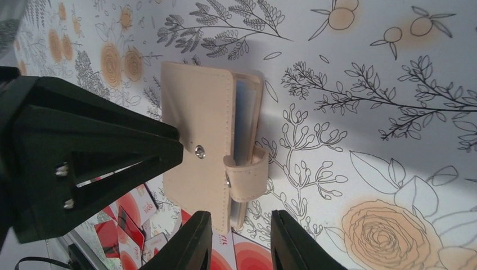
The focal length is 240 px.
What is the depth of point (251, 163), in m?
0.144
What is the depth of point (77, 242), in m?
0.449
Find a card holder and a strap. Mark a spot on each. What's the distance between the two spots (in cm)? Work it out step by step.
Card holder: at (211, 97), depth ≈ 13.4 cm
Strap: at (247, 176), depth ≈ 13.2 cm
Gap across the image ≈ 4.8 cm
Depth gap = 13.4 - 13.2 = 0.2 cm
Distance = √(gap across the image² + depth gap²) = √(4.8² + 0.2²) = 4.8 cm
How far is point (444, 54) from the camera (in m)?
0.087
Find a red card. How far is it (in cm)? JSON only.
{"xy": [126, 224], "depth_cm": 28.6}
